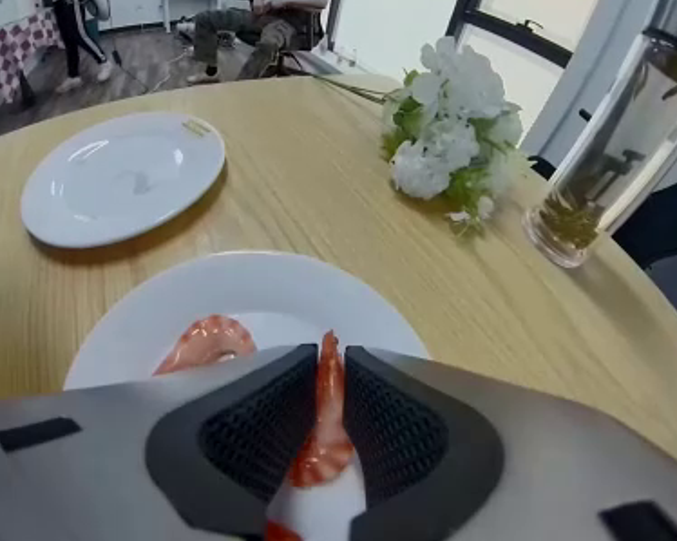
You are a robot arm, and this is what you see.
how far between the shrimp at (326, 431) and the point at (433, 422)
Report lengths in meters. Approximately 0.045 meters.
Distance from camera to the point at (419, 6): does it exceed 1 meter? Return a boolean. true
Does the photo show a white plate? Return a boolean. true
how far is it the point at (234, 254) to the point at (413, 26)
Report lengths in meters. That's roughly 2.556 meters.
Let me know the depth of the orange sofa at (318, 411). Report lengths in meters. There isn't an orange sofa in this view.
